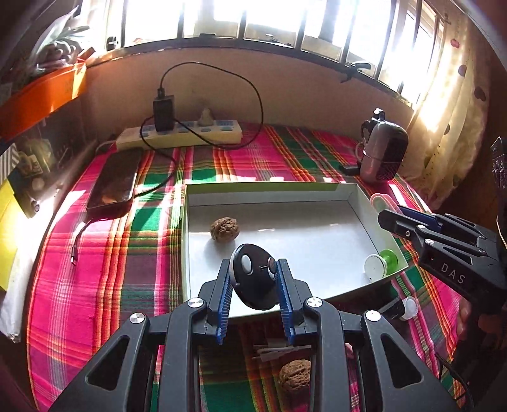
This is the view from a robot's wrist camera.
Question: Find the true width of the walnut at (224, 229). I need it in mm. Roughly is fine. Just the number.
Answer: 29

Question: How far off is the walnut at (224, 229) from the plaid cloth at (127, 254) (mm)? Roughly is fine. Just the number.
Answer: 112

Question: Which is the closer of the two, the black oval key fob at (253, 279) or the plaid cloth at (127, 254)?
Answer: black oval key fob

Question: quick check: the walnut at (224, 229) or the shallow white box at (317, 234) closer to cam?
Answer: walnut

